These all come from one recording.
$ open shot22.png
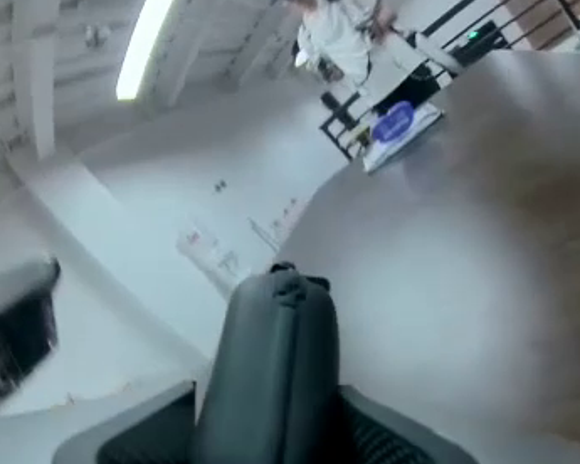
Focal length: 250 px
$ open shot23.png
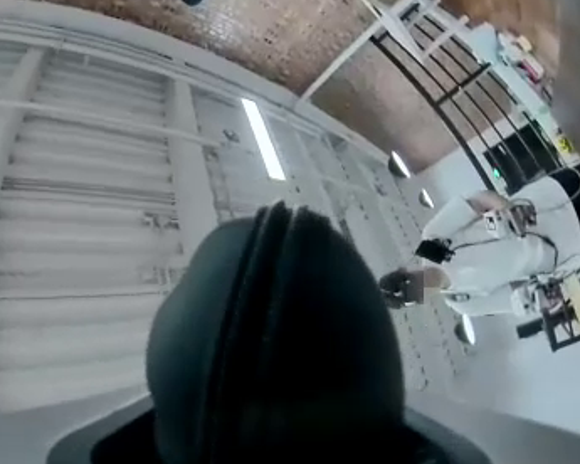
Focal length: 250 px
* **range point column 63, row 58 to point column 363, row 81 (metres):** 4.36
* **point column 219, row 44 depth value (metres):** 2.87
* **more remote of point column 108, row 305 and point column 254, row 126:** point column 254, row 126
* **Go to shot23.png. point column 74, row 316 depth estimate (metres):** 1.25
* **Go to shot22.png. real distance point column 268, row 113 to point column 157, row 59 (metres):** 2.43
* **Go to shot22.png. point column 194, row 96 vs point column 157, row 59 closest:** point column 157, row 59
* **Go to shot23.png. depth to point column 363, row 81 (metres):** 4.01
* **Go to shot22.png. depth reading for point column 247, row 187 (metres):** 3.59
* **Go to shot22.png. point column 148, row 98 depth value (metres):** 3.01
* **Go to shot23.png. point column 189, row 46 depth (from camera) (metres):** 2.70
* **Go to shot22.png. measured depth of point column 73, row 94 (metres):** 1.89
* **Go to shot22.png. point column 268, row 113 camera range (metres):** 4.72
